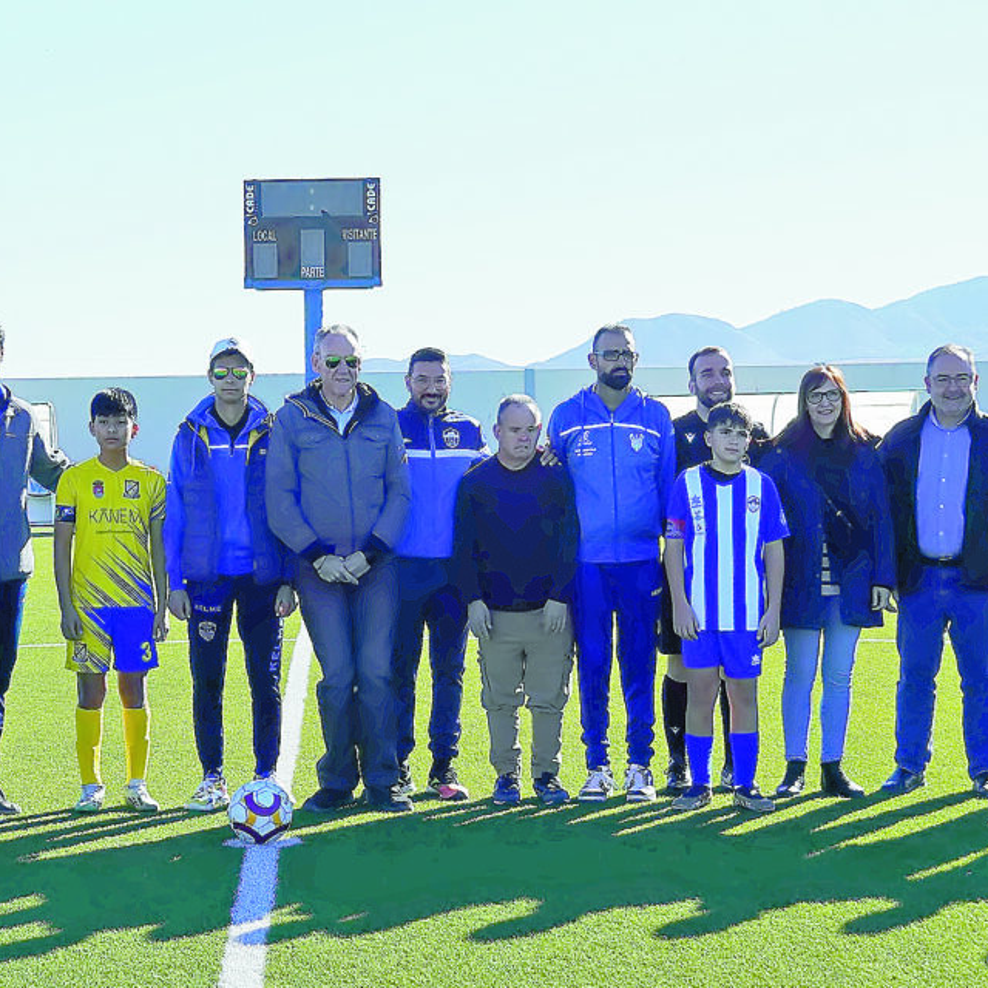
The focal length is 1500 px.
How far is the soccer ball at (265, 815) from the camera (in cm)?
523.0
